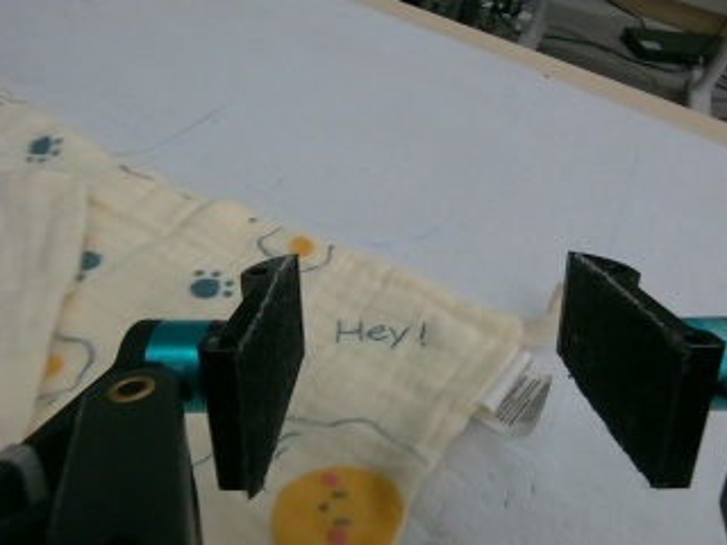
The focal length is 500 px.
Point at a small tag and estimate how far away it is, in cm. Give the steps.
Position in the image: (514, 400)
Opposite edges: (498, 381), (538, 414)
Size in pixels = sqrt((538 - 498)**2 + (414 - 381)**2) = 52 px
Actual size ~ 1.7 cm
Distance from the camera = focal length * actual size / size in pixels = 500 * 1.7 / 52 = 16.3 cm
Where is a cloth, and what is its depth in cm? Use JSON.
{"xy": [410, 348], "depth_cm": 18.1}
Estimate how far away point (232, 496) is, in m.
0.143
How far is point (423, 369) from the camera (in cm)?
17.7
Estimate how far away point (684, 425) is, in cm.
7.0
